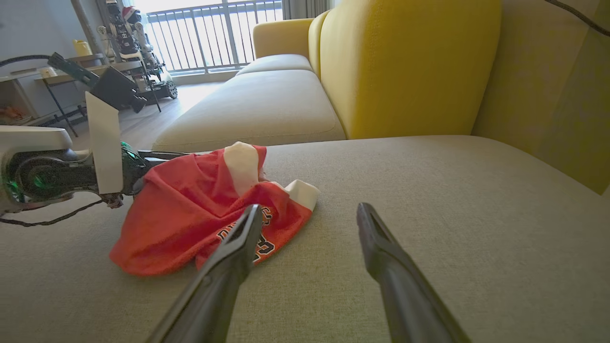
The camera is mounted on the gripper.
**Tell me the distance from the viewpoint to the spot at pixel column 495, row 313. Answer in centimetres.**
Approx. 17.9 cm

**From the camera, how far is the spot at pixel column 476, row 72? Answer in centimetres.**
Approx. 52.1 cm

**Where along the depth axis is the spot at pixel column 182, row 267, counting from the camera? Answer in centimetres.**
Approx. 22.5 cm

**From where the camera is, is the spot at pixel column 395, row 322 the more distant one compared to the spot at pixel column 207, row 88?**
No

**The spot at pixel column 395, row 322 is how far from the spot at pixel column 476, row 72? Answer in centimetres.**
Approx. 65.7 cm

**what is distance of the spot at pixel column 126, row 22 to the camera
Answer in centimetres.**
Approx. 236.3 cm

**Please report the distance between the lens and the spot at pixel column 475, row 106. Answer in centimetres.**
Approx. 56.7 cm

